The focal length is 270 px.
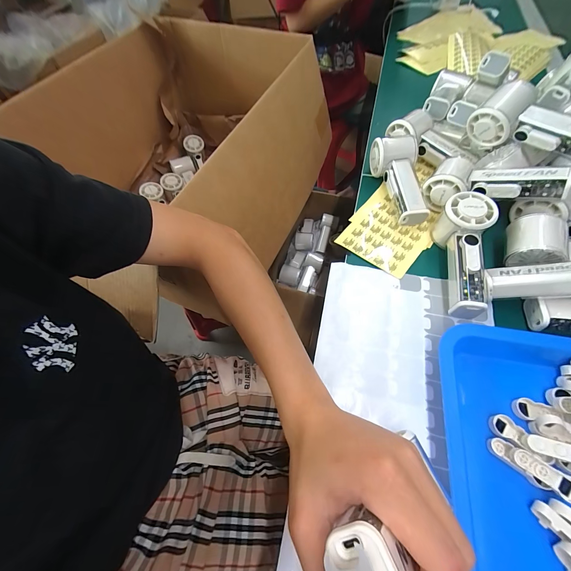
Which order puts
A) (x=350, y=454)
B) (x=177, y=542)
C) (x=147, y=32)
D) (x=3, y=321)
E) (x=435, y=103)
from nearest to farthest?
(x=350, y=454), (x=3, y=321), (x=177, y=542), (x=435, y=103), (x=147, y=32)

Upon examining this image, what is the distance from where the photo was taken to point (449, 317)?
315 millimetres

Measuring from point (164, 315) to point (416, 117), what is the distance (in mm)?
957

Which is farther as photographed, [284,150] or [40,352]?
[284,150]

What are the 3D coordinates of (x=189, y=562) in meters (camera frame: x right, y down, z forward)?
(-0.124, 0.357, 0.343)

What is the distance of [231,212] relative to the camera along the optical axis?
403 mm

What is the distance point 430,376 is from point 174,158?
829 millimetres

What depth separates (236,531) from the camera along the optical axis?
0.365 metres

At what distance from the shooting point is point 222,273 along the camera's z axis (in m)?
0.276

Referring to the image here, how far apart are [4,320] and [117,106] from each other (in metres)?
0.639

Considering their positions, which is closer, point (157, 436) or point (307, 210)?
point (157, 436)

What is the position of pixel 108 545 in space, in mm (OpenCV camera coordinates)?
(-198, 291, 297)

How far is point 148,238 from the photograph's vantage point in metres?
0.253

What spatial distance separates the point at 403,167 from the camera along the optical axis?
1.370 feet

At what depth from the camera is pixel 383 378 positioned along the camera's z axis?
0.949ft

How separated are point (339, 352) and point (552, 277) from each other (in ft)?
0.768

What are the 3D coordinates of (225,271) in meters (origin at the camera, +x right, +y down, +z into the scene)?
(-0.062, -0.015, 0.276)

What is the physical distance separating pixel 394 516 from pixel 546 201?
1.331 feet

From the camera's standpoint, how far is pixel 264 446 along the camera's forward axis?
1.496 ft

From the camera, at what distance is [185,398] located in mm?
431

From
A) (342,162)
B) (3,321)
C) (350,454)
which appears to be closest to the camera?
(350,454)

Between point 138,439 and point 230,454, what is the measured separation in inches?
5.35

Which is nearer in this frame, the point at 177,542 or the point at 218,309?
the point at 177,542
